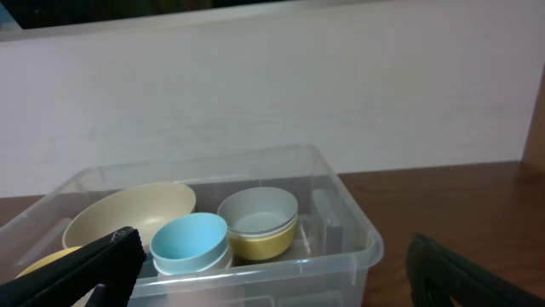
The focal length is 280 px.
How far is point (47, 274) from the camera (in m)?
0.06
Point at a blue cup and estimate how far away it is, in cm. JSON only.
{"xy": [190, 244], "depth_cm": 29.9}
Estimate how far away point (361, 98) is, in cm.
59.4
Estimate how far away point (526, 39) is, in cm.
54.8
